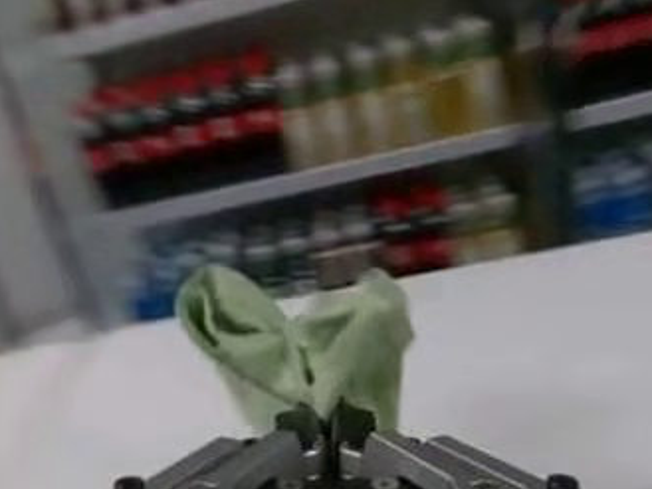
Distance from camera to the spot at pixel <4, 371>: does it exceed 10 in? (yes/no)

yes

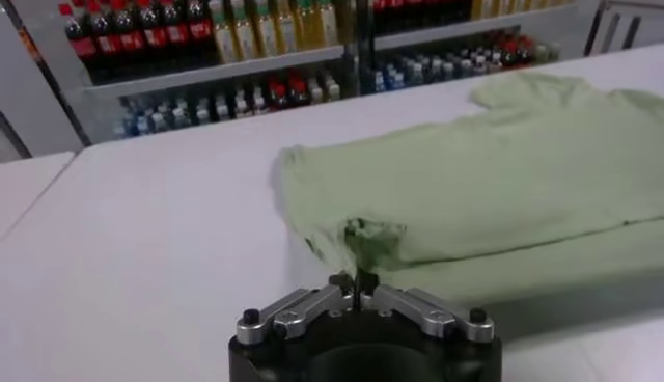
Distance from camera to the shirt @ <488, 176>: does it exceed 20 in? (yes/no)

no

